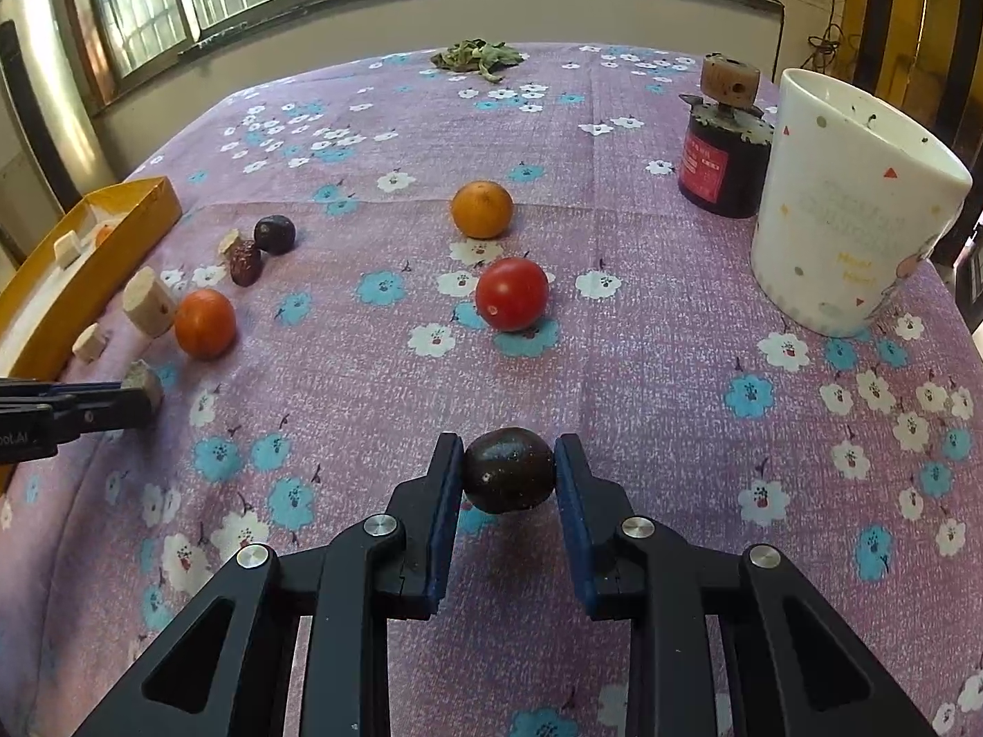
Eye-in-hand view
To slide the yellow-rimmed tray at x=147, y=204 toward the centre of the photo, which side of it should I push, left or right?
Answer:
Left.
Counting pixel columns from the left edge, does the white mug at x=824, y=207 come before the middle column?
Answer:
No.
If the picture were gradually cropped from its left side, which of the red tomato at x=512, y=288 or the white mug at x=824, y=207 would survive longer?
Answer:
The white mug.
